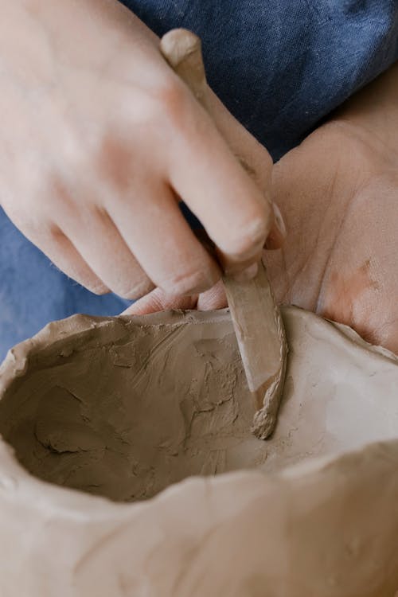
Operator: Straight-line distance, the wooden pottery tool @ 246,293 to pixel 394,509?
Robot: 9.9 centimetres
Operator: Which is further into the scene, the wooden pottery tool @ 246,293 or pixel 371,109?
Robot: Pixel 371,109
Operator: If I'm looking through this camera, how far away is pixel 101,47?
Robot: 31.8 centimetres
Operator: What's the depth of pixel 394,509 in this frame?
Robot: 28.8 centimetres
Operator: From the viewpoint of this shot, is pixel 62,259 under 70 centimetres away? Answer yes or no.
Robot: Yes
